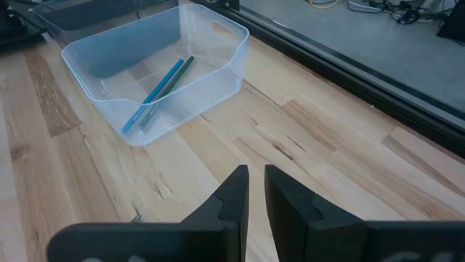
How far past the fingertips, in the pointing direction, is the green pencil located at [149, 116]? No need to be exact. Answer in a sentence.
It's 149 millimeters.
How far past the fingertips, in the pointing direction, is the blue pencil located at [160, 84]? No need to be exact. Answer in a sentence.
It's 247 millimeters.
In the gripper's own coordinates, how far up or down is the blue pencil located at [160, 84] from its approach axis? No need to be exact. Answer in a sentence.
Nudge it 1 millimeter up.
Give the lateral move that would center the gripper on the green pencil located at [149, 116]. No need to be exact. Tell me briefly.
Something like 102 millimeters left.
Does the blue pencil located at [160, 84] lie on the left-hand or right-hand side of the gripper? Tell me briefly.
Looks like left.
